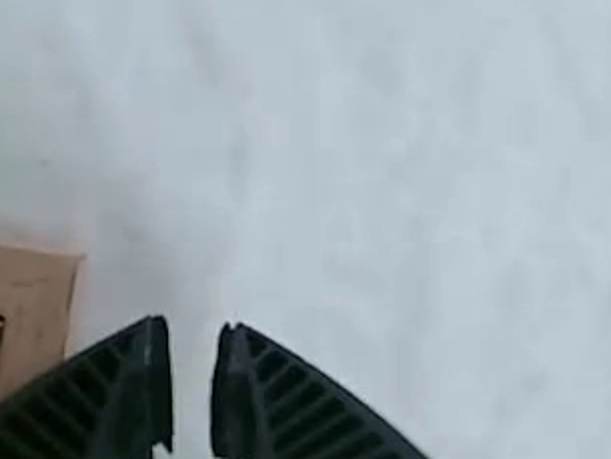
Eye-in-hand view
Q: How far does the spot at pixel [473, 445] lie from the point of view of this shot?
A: 151 mm
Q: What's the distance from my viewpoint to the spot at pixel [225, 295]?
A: 144 mm
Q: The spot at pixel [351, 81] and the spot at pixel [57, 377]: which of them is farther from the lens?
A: the spot at pixel [351, 81]
